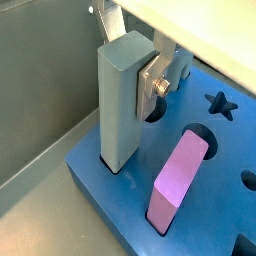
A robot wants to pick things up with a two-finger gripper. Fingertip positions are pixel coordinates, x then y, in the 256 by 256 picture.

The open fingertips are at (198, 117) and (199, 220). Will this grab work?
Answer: No

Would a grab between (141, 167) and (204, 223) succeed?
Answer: Yes

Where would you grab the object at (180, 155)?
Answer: [[153, 168], [195, 208]]

